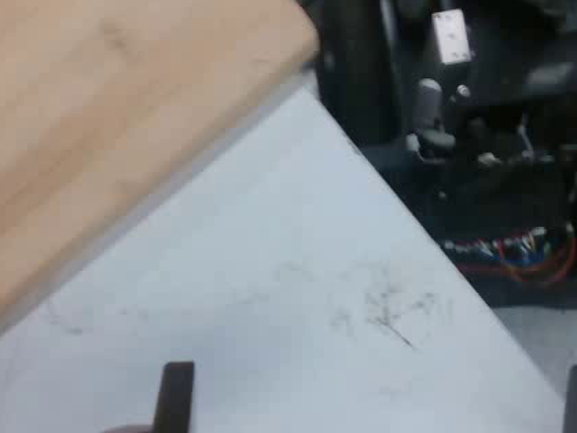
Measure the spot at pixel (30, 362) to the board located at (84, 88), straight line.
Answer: Approximately 12.2 cm.
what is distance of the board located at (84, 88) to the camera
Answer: About 35.0 cm.
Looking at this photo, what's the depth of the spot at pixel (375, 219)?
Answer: Somewhere near 37.4 cm.
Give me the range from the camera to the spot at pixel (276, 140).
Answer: Close to 37.7 cm.
